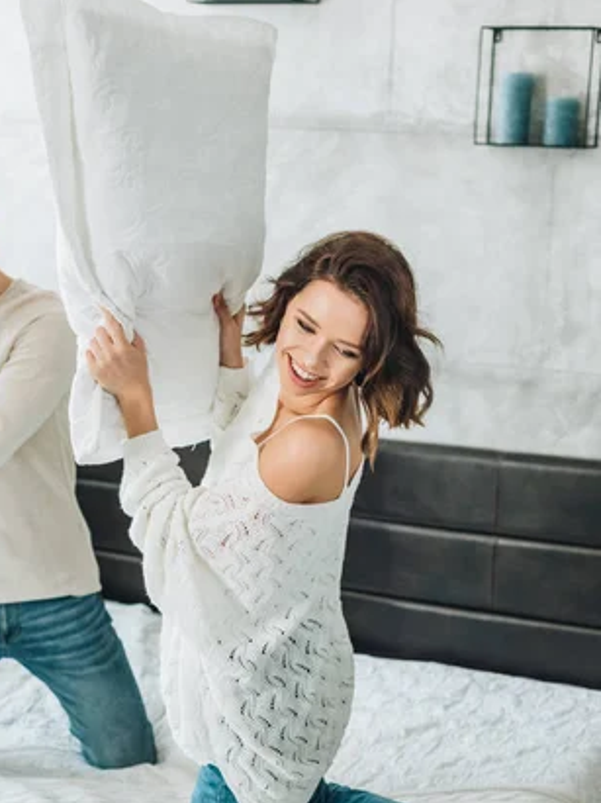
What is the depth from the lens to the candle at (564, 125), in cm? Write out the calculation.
Opposite edges: (562, 96), (562, 148)
Real size across the line of sight ~ 9.6 cm
Size in pixels = 148 - 96 = 52 px
Focal length ~ 1600 px
Distance from the camera = focal length * real size / size in pixels = 1600 * 9.6 / 52 = 295.4 cm
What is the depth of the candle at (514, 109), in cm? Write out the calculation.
Opposite edges: (519, 72), (512, 145)
Real size across the line of sight ~ 14.0 cm
Size in pixels = sqrt((519 - 512)**2 + (145 - 72)**2) = 73 px
Distance from the camera = focal length * real size / size in pixels = 1600 * 14.0 / 73 = 306.8 cm
